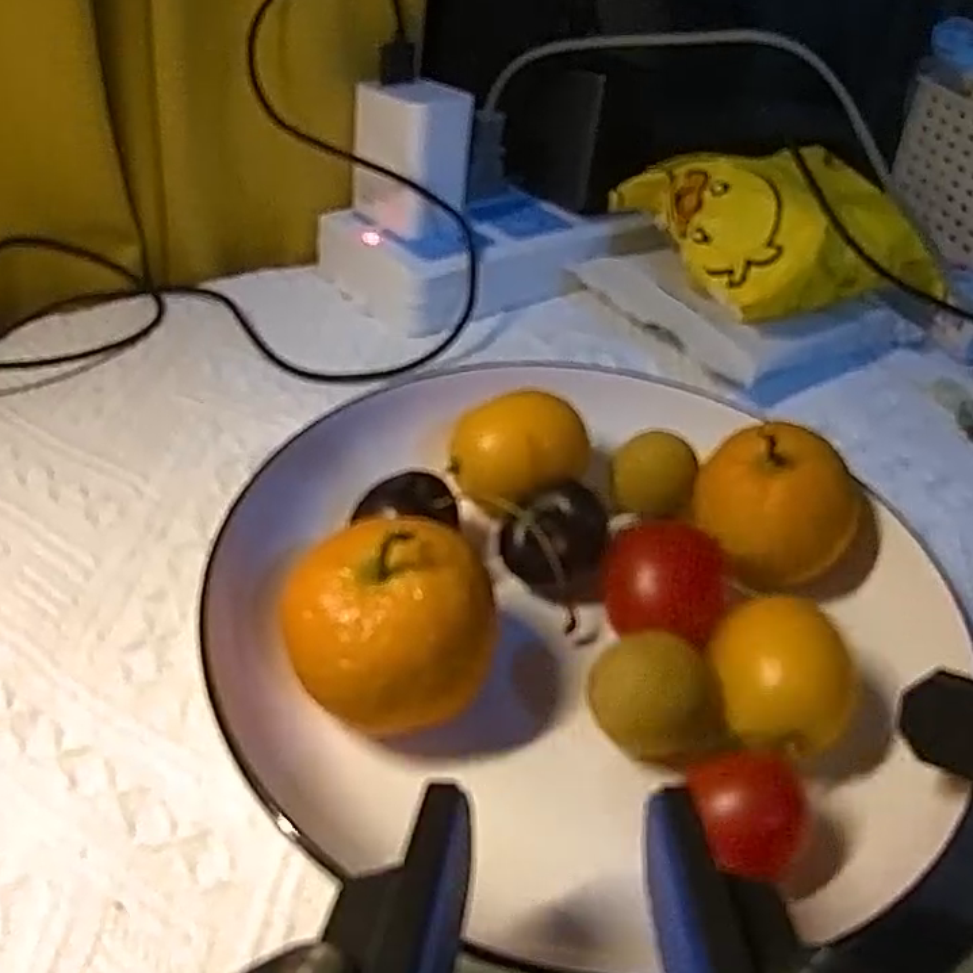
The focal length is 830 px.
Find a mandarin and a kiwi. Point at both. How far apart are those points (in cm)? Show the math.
Mandarin: pixel (389, 624), depth ≈ 15.0 cm
Kiwi: pixel (650, 693), depth ≈ 15.9 cm
Gap across the image ≈ 5.0 cm
Depth gap = 15.9 − 15.0 = 0.9 cm
Straight-line distance = √(gap across the image² + depth gap²) = √(5.0² + 0.9²) = 5.1 cm
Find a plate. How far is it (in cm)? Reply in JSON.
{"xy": [930, 600], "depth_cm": 19.6}
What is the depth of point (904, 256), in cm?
30.0
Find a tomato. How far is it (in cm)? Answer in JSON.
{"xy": [747, 815], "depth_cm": 14.5}
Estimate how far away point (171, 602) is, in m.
0.192
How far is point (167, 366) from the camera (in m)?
0.259
